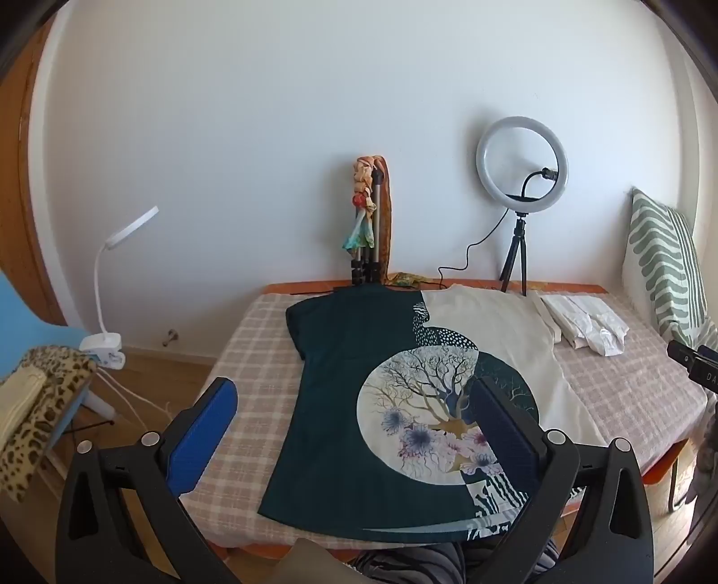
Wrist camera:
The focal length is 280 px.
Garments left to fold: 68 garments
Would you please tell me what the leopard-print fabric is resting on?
The light blue chair
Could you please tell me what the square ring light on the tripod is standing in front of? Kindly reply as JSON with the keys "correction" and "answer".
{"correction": "The ring light is round, not square.", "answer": "a plain white wall"}
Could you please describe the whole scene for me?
A short-sleeved top in dark green and cream, printed with a tree and flowers, is spread out on a table with a checked cloth. Behind it are a ring light on a small tripod and a bundle wrapped with colourful fabric, against a white wall. A white lamp and a light blue chair are on the left, and a green and white patterned cushion is on the right.
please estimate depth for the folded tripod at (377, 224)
Approx. 61.8 cm
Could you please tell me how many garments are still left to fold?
There are 68 garments left to fold.
